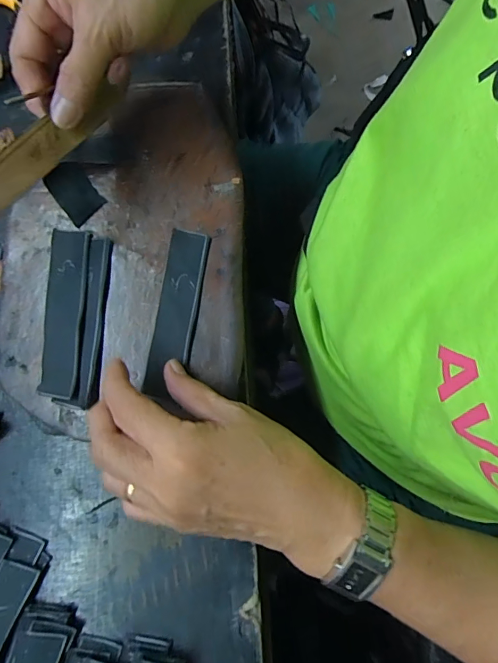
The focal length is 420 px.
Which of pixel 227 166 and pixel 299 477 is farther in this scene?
pixel 227 166

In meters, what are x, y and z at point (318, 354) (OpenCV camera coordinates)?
(0.057, 0.019, 0.337)

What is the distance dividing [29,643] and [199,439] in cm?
17.8

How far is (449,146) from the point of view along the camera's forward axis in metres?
0.182

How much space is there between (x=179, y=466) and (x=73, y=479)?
12.8 cm

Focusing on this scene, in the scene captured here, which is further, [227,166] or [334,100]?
[334,100]

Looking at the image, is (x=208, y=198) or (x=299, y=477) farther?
(x=208, y=198)

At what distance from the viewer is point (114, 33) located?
22.8 centimetres

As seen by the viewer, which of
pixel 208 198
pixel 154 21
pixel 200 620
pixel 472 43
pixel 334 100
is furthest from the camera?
pixel 334 100

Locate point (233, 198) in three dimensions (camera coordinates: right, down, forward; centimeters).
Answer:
(-1.1, -9.6, 30.3)

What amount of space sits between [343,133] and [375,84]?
0.531 feet

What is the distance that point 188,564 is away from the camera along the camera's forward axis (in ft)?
0.887

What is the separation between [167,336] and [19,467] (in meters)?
0.138

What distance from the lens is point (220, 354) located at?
27.9cm

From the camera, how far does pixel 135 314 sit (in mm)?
288

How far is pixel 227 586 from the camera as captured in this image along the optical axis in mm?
264

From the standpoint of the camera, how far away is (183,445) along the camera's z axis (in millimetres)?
203

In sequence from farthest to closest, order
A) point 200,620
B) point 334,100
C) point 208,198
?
point 334,100, point 208,198, point 200,620

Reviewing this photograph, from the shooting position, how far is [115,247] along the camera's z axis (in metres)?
0.300

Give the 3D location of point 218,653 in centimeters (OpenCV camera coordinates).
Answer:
(-1.9, 19.6, 25.3)

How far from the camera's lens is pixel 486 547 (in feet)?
0.799

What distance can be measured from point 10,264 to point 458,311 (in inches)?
11.61

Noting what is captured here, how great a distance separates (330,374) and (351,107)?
3.624ft
